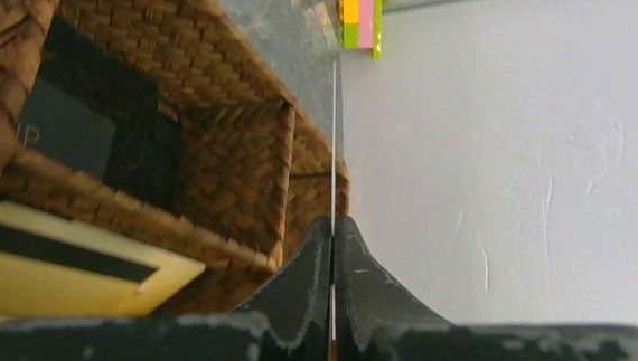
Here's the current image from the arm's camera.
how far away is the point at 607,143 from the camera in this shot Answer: I'd estimate 53.9 cm.
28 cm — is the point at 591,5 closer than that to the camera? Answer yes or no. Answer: no
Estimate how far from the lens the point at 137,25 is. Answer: It's 22.0 cm away.
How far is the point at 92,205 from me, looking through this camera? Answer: Roughly 15.4 cm.
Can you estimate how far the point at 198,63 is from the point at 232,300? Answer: Roughly 12.0 cm in a straight line.
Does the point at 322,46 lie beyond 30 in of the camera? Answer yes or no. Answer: no
